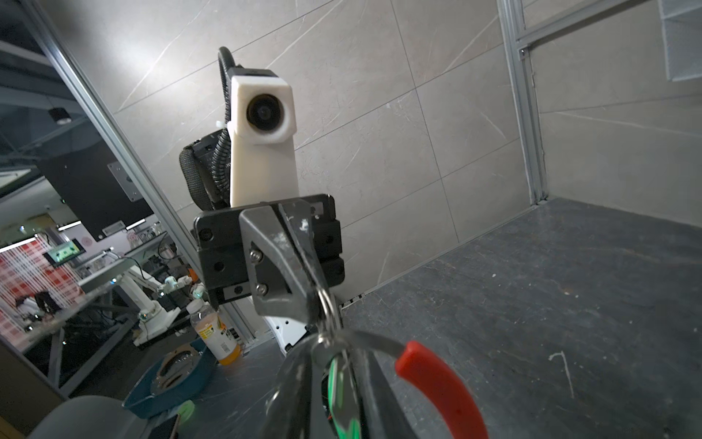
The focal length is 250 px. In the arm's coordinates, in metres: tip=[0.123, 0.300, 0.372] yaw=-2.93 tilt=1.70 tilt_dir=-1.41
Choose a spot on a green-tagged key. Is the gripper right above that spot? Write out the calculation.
Green-tagged key: pixel (336, 379)
Going straight down, the gripper lands: below the image
Offset right in the image ≈ 0.006 m
Offset up in the image ≈ -0.019 m, ignoring height (the point only appears above the landing spot because of the viewpoint)
Image right, in the arm's axes = (cos(yaw), sin(yaw)) = (cos(-2.93), sin(-2.93)) = (-0.978, -0.210)
Image up, in the arm's axes = (-sin(yaw), cos(yaw)) = (0.210, -0.978)
Move = offset right * image right + offset up * image up = 0.006 * (-0.978, -0.210) + (-0.019) * (0.210, -0.978) = (-0.010, 0.017) m
Goal = tip + move = (0.123, 0.300) + (-0.010, 0.017) = (0.113, 0.317) m
Length of the move = sqrt((-0.010)^2 + 0.017^2) = 0.01972 m
Lined up (within 0.02 m)? 0.01972 < 0.02, so yes
